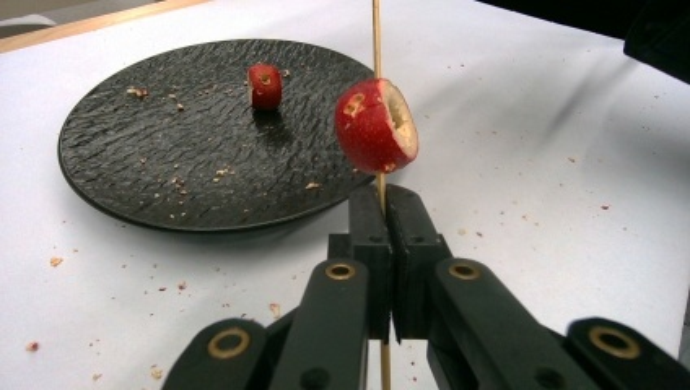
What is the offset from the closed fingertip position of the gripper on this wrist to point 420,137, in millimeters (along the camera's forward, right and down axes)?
(142, 45, -49)

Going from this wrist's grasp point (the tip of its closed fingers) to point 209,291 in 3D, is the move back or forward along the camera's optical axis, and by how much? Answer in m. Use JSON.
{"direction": "forward", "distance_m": 0.051}

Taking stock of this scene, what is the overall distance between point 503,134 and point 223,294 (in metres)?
0.221

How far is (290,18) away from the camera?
1.299ft

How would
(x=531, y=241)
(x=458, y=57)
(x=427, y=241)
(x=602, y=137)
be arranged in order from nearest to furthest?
(x=427, y=241), (x=531, y=241), (x=602, y=137), (x=458, y=57)

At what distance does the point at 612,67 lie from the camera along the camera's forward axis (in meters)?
0.350

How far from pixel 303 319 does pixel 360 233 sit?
0.029 m

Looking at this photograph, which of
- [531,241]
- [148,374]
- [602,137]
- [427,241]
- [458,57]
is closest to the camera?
[427,241]

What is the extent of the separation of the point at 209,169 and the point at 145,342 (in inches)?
3.80

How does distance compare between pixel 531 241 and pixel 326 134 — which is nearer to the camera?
pixel 531 241

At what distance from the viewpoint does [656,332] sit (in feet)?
0.527

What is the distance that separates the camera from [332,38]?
14.44 inches

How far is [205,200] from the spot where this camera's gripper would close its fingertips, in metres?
0.107

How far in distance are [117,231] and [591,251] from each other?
254mm

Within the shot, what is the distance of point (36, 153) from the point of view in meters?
0.224

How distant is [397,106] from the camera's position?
92 millimetres

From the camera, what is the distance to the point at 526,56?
0.359m

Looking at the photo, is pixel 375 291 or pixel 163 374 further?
pixel 163 374

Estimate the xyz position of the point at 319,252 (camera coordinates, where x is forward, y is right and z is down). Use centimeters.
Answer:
(18.2, -1.3, 3.0)

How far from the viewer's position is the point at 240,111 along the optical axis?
9.88 inches

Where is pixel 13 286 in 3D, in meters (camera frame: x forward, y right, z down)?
(0.161, -0.152, 0.042)

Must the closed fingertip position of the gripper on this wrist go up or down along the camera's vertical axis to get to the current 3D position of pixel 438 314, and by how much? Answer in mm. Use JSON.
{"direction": "down", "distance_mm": 16}

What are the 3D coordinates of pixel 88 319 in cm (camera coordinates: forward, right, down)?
(15.2, -11.1, 5.4)

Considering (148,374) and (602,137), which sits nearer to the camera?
(148,374)

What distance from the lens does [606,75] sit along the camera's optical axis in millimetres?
336

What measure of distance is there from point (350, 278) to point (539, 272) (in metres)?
0.150

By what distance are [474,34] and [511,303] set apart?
401 millimetres
